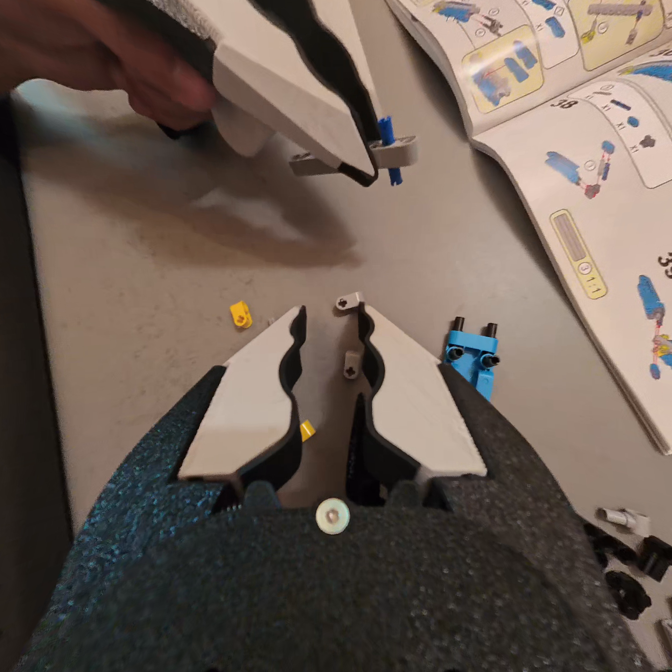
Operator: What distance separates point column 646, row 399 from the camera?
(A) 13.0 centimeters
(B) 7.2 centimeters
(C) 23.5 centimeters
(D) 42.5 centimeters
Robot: A
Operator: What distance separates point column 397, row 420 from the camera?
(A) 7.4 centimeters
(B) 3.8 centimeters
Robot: A
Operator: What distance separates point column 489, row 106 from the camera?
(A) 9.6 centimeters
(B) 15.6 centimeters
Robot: B
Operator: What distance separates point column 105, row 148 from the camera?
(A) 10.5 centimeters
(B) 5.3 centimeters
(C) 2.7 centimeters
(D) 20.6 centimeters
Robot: D
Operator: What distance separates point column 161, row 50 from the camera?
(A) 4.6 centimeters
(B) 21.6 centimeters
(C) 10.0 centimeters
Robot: C
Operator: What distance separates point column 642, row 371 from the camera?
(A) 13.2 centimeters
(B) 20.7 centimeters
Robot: A
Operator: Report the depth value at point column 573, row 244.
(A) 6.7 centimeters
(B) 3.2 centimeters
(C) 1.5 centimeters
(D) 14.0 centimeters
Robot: D
